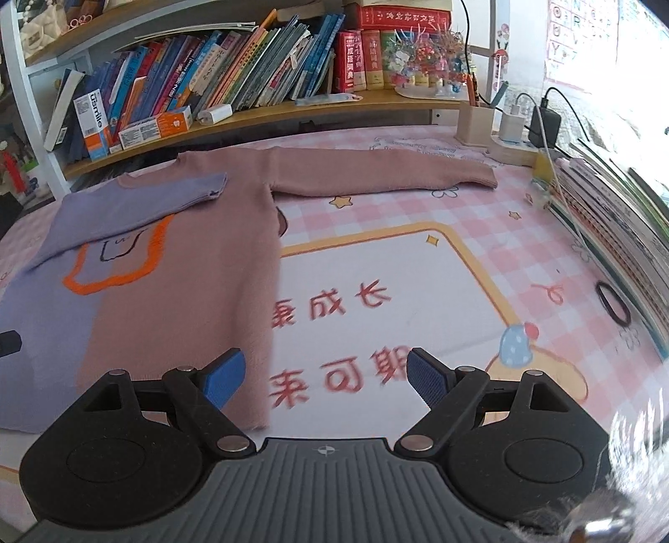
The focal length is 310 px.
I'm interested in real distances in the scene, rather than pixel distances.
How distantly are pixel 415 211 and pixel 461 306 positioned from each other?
0.438 ft

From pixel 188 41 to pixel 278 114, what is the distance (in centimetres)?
24.2

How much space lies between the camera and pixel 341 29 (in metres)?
0.461

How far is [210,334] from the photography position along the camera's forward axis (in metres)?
0.219

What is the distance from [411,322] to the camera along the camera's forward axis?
0.730 feet

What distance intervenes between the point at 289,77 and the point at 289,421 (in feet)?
1.939

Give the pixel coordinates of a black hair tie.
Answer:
[613, 306]

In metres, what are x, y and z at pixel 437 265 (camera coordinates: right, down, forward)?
(0.101, -0.012, 0.263)

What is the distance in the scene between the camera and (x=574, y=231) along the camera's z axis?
27.7cm

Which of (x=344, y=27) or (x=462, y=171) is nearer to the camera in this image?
(x=462, y=171)

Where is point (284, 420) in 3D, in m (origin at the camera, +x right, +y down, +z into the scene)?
(-0.024, 0.087, 0.177)

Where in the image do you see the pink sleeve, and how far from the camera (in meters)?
(376, 171), 0.380 meters

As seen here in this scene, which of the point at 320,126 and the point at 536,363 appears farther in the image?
the point at 320,126

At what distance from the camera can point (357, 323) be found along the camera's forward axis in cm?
22.6

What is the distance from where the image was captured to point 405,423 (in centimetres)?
17.0

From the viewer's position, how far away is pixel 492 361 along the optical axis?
19.2cm

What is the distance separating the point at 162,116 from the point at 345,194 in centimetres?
41.1

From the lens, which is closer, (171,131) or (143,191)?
(143,191)

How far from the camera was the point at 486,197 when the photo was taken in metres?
0.338
